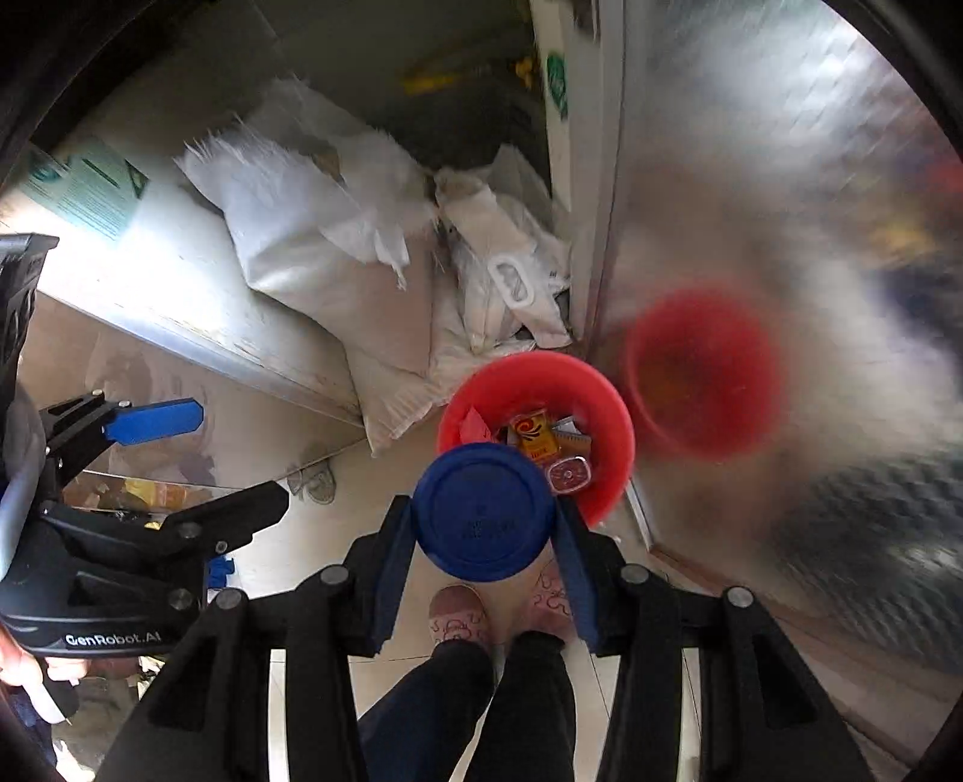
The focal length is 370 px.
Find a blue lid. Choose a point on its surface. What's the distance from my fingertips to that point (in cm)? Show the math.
Where the fingertips would meet: at (487, 510), depth ≈ 12.9 cm
Blue lid: at (483, 500), depth ≈ 10.6 cm
Ahead = object depth - fingertip depth = 10.6 - 12.9 = -2.3 cm
Right of the fingertips ≈ -0.2 cm
Down from the fingertips ≈ -1.0 cm
Straight-line distance = sqrt(ahead^2 + right^2 + down^2) = sqrt((-2.3)^2 + (-0.2)^2 + (-1.0)^2) = 2.5 cm
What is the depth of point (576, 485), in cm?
46.9
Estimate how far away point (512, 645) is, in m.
0.52
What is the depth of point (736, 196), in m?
0.10
